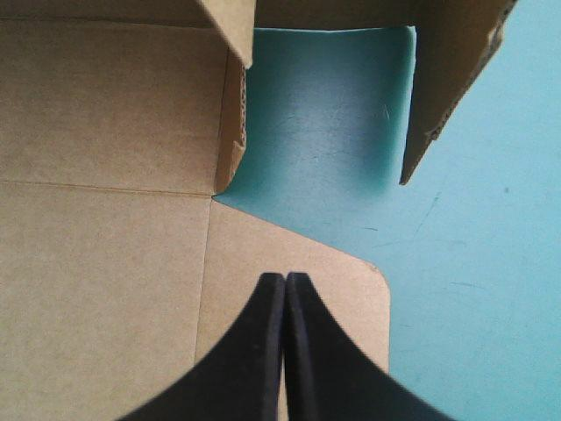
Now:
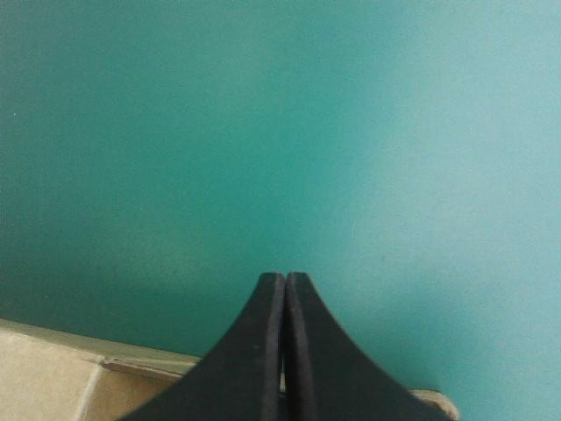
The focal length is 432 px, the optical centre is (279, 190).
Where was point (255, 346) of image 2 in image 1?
on the gripper
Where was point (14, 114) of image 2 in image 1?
out of view
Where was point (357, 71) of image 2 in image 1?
out of view
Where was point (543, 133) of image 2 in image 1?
out of view
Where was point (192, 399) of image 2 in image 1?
on the gripper
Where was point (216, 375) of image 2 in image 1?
on the gripper
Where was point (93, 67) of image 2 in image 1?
out of view
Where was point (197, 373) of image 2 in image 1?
on the gripper
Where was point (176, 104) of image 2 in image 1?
out of view
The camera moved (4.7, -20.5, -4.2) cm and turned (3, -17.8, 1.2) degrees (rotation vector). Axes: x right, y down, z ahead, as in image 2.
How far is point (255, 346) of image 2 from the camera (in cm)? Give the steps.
In image 1: it moves with the camera, so can't triangulate
Depth by eye ~ 8.1 cm
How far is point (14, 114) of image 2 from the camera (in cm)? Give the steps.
In image 1: out of view, so can't triangulate
Depth by eye ~ 42.1 cm
